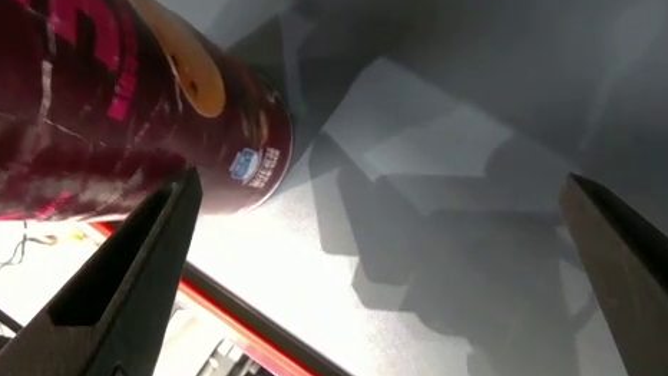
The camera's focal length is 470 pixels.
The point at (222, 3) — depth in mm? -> 226 millimeters
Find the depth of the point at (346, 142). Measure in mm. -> 201 millimeters
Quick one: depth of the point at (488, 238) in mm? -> 184 millimeters
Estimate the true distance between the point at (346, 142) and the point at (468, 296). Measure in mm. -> 81 millimeters
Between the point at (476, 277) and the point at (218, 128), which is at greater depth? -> the point at (476, 277)
